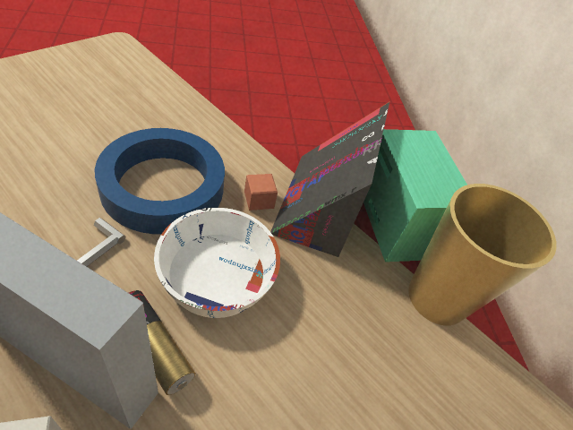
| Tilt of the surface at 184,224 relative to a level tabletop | 75 deg |
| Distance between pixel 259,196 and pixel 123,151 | 4.9 inches |
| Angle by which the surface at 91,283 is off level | 0 deg |
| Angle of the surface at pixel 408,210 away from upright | 0 deg |
